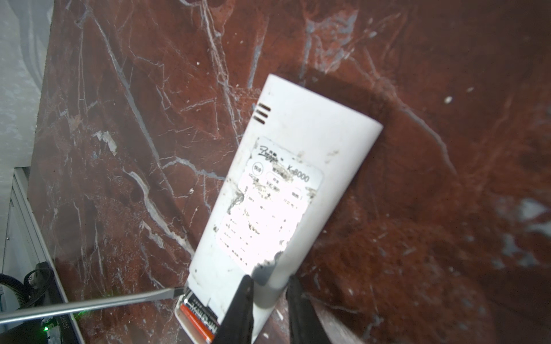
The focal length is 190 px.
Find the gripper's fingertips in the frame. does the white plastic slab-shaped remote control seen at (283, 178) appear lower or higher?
higher
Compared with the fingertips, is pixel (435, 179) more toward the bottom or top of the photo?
top
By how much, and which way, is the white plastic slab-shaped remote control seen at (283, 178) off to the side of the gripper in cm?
0.8 to the right
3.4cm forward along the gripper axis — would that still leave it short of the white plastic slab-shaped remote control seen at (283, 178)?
no
